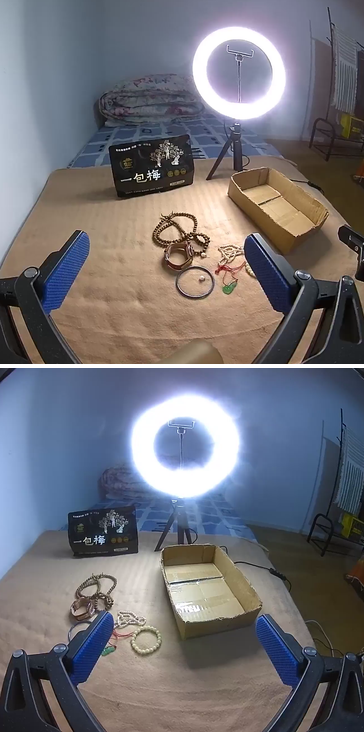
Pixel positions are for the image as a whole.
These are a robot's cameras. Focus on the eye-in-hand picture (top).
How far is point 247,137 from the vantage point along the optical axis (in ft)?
3.335

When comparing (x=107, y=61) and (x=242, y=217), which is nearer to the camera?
(x=242, y=217)

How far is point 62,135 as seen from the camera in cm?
68.0

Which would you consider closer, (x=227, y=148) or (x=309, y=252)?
(x=309, y=252)

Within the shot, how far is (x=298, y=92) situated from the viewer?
167.7 centimetres

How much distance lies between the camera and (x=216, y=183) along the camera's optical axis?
0.595 metres

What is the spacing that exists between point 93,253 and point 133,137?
29.34 inches

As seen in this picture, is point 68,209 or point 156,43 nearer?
point 68,209

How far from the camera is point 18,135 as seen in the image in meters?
0.387

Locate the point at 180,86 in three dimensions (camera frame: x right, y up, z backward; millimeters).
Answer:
(4, 609, -1099)

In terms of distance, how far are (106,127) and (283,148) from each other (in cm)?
170.2

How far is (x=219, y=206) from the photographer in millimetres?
496

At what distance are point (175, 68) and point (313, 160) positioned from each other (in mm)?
1571

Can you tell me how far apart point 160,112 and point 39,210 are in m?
0.960

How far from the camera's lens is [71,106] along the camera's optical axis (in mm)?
749

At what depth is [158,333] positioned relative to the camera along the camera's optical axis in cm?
22.7

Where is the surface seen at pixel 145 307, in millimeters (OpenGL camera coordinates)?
(-57, -216, -265)
